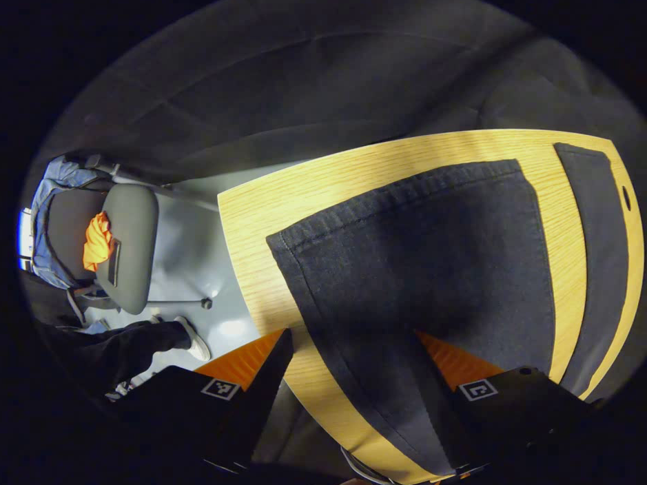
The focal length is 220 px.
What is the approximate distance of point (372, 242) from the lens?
0.144 m

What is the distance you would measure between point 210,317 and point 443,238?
1.132 meters

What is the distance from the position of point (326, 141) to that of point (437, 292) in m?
0.794

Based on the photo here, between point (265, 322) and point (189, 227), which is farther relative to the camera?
point (189, 227)

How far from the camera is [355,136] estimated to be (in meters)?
0.721

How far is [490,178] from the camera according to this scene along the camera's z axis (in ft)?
0.451

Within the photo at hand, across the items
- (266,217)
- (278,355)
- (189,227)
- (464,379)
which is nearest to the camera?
(464,379)

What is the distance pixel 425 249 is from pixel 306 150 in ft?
2.787

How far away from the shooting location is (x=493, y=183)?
13.7 centimetres

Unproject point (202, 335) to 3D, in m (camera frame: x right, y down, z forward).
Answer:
(-0.650, 0.542, 0.940)

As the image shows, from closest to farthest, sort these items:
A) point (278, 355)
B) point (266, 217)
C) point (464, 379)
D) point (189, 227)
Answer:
1. point (464, 379)
2. point (278, 355)
3. point (266, 217)
4. point (189, 227)

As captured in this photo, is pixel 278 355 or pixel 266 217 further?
pixel 266 217

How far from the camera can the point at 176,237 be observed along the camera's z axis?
3.378ft

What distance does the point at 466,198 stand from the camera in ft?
0.457

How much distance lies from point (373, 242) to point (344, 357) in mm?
96

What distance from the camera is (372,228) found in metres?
0.145

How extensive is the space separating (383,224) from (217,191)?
1194 millimetres

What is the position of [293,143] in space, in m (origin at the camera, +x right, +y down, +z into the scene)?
(-0.129, -0.440, 0.784)

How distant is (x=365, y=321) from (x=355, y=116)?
2.267 ft

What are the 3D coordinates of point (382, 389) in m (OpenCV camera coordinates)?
(0.040, 0.127, 0.128)

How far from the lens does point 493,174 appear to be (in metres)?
0.137

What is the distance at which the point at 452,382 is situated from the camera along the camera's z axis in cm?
6.4
